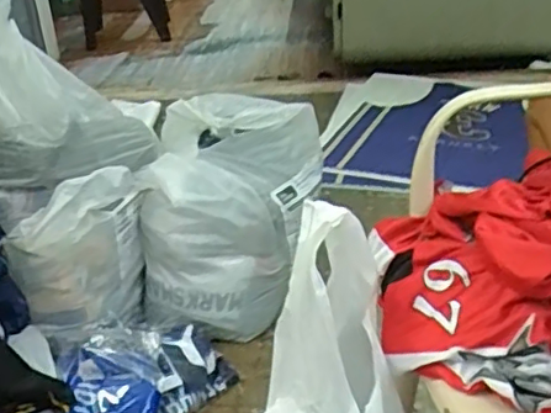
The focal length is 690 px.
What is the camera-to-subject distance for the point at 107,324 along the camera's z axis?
1.31 m

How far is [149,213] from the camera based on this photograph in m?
1.41

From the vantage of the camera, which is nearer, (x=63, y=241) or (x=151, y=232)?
(x=63, y=241)

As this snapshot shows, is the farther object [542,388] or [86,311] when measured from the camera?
[86,311]

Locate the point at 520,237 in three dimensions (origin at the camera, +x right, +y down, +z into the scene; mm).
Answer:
(261, 33, 761)

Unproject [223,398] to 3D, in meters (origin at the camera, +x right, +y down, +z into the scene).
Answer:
(-0.099, 0.368, 1.320)

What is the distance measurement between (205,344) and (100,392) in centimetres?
30.7

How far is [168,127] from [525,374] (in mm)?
1031

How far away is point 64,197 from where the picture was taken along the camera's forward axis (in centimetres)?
125.3

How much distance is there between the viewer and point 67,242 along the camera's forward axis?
48.70 inches

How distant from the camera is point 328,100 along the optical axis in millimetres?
2627

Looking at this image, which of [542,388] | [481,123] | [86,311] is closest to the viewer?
[542,388]

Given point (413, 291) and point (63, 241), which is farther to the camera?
point (63, 241)

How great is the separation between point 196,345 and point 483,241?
0.77 m

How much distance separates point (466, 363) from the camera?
738 mm

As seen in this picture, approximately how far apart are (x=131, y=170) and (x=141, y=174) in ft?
0.07

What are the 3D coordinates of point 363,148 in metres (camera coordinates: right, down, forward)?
(0.280, -0.187, 2.261)

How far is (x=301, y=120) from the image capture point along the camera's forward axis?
1540mm

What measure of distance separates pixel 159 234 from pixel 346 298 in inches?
25.81

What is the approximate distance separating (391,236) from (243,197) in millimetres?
574

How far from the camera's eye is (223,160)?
150.5 centimetres

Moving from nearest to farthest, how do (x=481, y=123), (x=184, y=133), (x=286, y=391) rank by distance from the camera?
(x=286, y=391) → (x=184, y=133) → (x=481, y=123)

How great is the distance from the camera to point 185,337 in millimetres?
1365
